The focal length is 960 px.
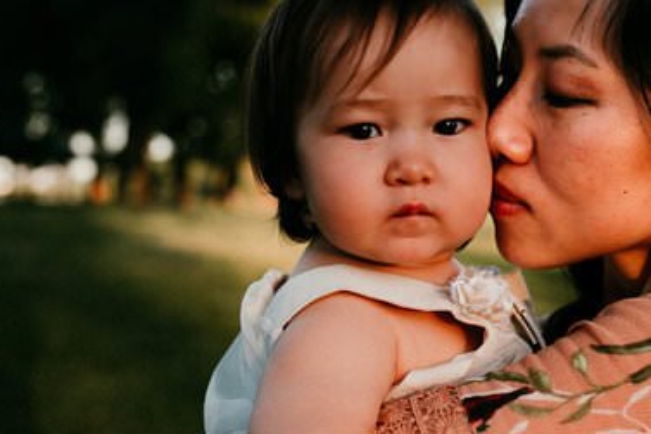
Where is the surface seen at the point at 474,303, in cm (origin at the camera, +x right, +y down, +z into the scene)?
(24, 14, 153)

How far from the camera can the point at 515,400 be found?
1318 mm

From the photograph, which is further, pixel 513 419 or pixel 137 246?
pixel 137 246

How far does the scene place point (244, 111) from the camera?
194 centimetres

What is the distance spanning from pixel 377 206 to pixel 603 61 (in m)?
0.44

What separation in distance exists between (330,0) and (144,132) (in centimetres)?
2222

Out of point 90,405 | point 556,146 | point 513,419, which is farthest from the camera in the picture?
point 90,405

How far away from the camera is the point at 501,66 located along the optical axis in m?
1.78

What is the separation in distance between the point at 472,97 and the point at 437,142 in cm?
12

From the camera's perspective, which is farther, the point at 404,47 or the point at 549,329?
the point at 549,329

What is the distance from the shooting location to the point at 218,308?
9.45 meters

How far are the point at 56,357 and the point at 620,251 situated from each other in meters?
6.31

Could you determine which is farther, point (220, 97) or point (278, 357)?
point (220, 97)

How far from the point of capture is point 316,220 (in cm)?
164

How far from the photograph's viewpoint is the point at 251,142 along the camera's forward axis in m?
1.95

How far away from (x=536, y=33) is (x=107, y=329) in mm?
7274

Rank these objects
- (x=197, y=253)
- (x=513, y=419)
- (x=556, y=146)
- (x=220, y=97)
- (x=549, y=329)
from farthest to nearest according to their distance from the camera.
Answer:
1. (x=220, y=97)
2. (x=197, y=253)
3. (x=549, y=329)
4. (x=556, y=146)
5. (x=513, y=419)

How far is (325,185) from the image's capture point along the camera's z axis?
63.1 inches

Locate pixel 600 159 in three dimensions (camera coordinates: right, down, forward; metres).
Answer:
(0.45, -0.09, 1.56)

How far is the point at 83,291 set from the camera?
9.96 meters

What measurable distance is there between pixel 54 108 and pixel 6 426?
21.0m

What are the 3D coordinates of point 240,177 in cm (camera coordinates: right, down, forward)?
(-261, -126, 3054)

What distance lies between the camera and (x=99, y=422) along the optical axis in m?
6.11
